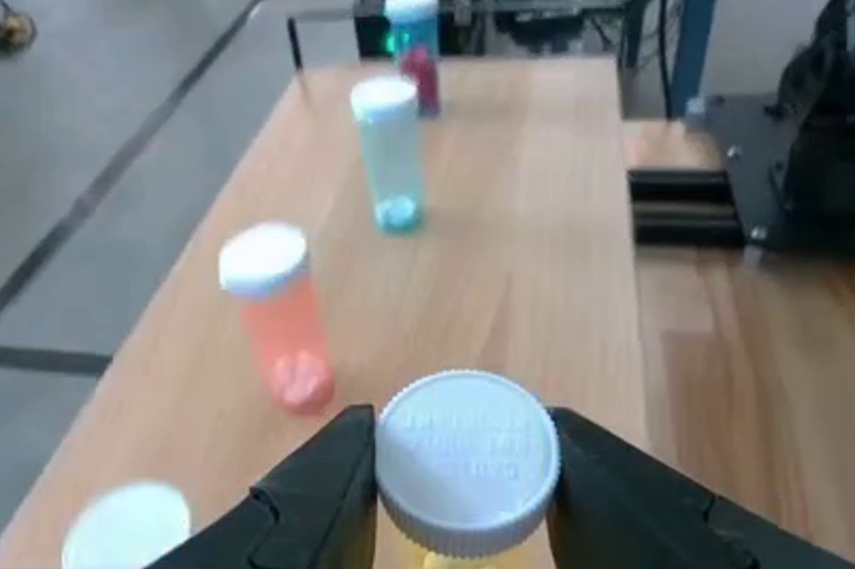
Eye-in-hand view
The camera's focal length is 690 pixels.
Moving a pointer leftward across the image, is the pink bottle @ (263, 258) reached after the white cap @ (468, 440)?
yes

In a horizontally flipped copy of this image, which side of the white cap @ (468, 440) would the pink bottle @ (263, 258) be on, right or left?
right

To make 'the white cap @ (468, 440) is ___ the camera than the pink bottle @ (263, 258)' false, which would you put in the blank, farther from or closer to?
farther from

